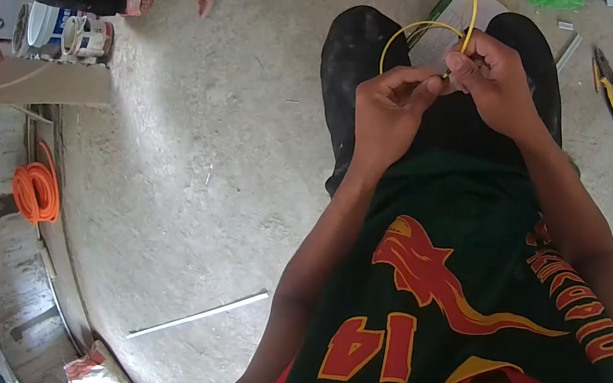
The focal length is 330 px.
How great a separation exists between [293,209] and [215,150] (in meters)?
0.314

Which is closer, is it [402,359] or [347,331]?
[402,359]

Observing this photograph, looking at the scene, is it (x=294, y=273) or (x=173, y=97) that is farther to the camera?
(x=173, y=97)

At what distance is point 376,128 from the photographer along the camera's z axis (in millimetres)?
308

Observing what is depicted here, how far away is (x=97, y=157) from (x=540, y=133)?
1574mm

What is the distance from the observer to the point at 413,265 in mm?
335

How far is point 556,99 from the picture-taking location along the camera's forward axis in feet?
1.356

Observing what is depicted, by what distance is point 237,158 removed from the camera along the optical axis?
3.196 feet

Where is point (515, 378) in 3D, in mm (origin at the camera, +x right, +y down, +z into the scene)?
(138, 140, 170)

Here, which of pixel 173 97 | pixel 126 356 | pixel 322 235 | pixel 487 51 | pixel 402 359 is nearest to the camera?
pixel 402 359

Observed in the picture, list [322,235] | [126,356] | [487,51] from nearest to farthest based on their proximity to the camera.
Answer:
1. [487,51]
2. [322,235]
3. [126,356]

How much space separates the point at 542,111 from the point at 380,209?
29.7 centimetres

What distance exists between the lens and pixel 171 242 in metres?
1.179

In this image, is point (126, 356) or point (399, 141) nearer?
point (399, 141)

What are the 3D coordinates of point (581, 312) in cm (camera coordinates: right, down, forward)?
(23.2, 11.8, 19.9)

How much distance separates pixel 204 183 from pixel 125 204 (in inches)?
19.72

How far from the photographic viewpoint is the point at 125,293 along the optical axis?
4.700 feet

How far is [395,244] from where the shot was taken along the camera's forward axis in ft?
1.161

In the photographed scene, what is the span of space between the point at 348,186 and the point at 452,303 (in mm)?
166

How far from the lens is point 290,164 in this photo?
0.903 meters

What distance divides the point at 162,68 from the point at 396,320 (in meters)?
1.120

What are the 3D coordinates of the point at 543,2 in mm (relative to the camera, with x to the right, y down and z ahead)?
(554, -438, 532)

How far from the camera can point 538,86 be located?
15.79 inches
